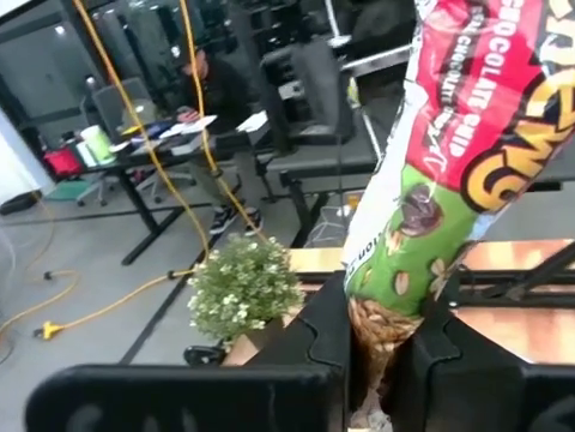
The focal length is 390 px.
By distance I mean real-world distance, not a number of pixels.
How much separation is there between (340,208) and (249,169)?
0.937 metres

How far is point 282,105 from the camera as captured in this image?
1.077m

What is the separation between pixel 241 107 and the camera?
8.837ft

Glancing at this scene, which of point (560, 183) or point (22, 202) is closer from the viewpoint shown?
point (560, 183)

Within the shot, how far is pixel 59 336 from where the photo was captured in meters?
2.577

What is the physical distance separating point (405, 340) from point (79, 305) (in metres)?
3.176

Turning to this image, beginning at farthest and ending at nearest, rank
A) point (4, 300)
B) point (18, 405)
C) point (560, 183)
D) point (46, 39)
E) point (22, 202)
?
point (22, 202)
point (46, 39)
point (4, 300)
point (18, 405)
point (560, 183)

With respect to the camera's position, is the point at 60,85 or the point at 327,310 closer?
the point at 327,310

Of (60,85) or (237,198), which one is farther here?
(60,85)

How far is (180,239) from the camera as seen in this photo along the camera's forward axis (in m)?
3.230

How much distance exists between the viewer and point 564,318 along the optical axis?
23.06 inches

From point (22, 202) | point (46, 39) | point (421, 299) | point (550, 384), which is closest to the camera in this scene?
point (550, 384)

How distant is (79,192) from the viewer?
16.262ft

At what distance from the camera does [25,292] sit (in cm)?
323.5

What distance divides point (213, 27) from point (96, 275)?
2.072m

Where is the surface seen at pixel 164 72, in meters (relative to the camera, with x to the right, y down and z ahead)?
(-1.203, -1.415, 3.928)

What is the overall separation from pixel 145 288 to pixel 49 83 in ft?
10.161

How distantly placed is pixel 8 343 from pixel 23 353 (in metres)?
0.234

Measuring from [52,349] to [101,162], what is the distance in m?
1.197

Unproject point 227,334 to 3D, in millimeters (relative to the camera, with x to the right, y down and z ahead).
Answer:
(-98, 194, 645)

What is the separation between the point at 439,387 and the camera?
0.176ft

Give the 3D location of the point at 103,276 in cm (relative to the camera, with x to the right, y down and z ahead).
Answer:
(-140.5, 46.6, 307.7)

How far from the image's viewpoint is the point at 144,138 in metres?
2.519
